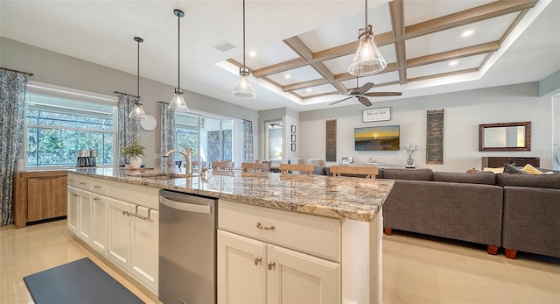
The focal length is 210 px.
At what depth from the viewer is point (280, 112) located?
7.23 metres

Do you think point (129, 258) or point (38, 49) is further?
point (38, 49)

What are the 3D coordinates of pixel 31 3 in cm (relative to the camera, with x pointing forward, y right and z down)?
(239, -280, -166)

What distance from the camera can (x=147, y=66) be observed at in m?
3.99

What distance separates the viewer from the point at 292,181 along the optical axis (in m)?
1.59

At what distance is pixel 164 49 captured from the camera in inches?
133

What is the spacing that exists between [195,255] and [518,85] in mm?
7287

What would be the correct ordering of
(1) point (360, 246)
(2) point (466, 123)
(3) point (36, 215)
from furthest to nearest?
(2) point (466, 123)
(3) point (36, 215)
(1) point (360, 246)

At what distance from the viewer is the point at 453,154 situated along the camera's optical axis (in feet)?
18.2

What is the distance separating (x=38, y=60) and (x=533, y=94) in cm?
957

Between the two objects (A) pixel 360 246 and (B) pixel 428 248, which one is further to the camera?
(B) pixel 428 248

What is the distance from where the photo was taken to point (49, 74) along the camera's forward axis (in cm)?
346

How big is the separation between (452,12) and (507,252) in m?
2.99

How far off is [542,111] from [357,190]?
643cm

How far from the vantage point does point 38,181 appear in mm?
3201

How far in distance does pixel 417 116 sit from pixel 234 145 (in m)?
5.55

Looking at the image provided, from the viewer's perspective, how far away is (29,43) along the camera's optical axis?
3256 millimetres

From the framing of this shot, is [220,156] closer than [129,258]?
No

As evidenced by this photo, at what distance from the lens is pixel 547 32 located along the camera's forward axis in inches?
110

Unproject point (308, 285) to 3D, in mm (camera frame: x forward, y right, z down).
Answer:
(866, 116, 543)

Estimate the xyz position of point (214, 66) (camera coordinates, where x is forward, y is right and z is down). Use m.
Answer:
(3.96, -1.22, -1.60)

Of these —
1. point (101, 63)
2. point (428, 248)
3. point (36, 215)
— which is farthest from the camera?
point (101, 63)

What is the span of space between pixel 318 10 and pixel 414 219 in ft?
9.17
